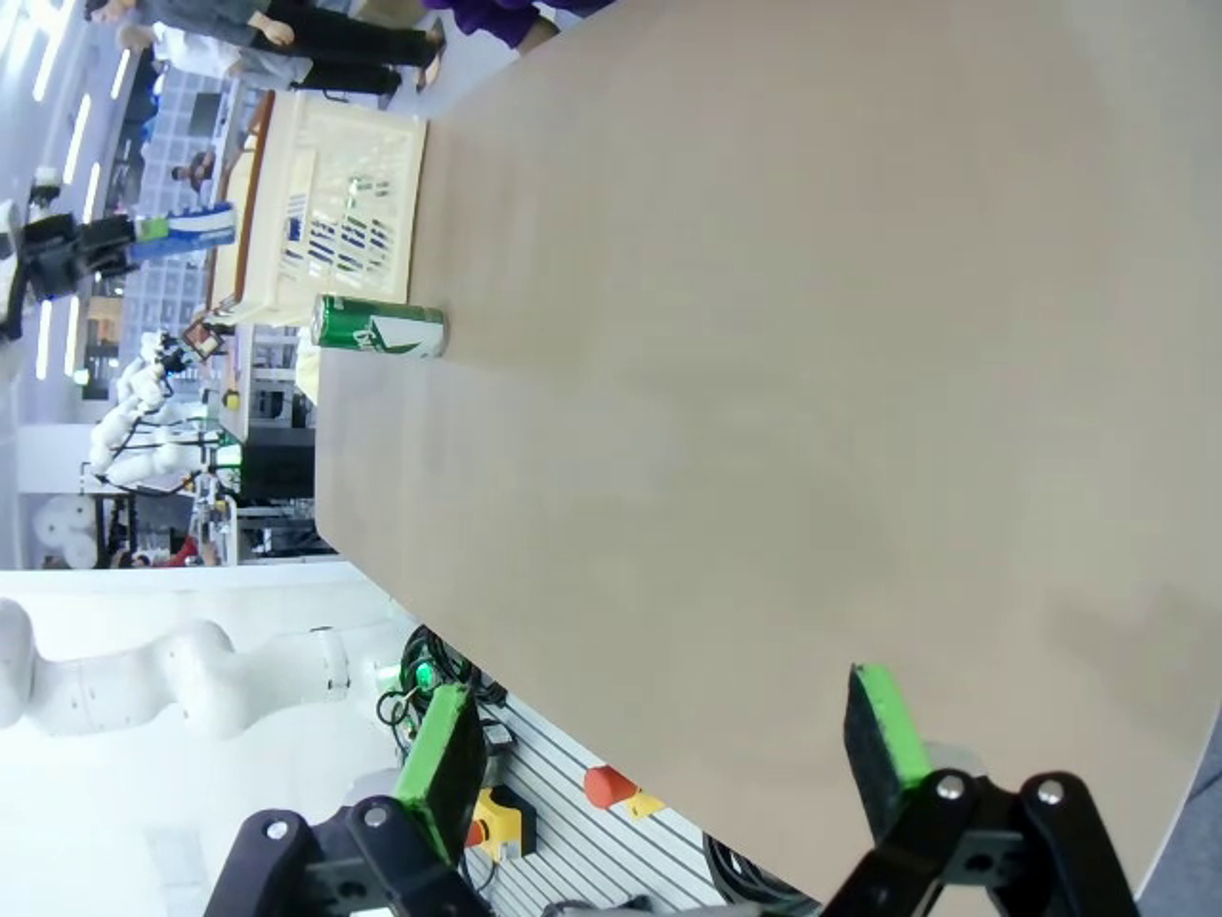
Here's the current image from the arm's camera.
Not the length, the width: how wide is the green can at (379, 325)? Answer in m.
Something like 0.048 m.
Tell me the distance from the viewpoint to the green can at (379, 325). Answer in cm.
Around 60.2 cm.
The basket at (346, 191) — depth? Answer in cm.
Roughly 67.3 cm.
